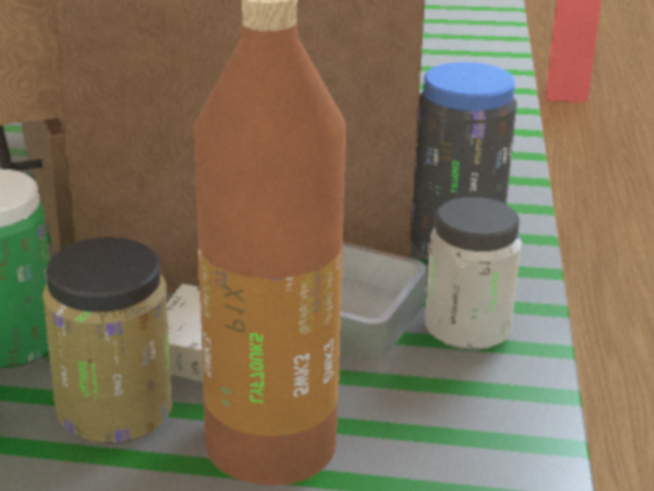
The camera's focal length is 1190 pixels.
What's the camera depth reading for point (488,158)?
~37.9 inches
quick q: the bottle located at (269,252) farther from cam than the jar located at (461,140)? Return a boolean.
False
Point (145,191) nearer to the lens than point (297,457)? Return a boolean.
False
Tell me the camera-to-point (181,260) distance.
~37.4 inches
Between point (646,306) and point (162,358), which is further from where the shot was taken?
Point (646,306)
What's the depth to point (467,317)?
~34.8 inches
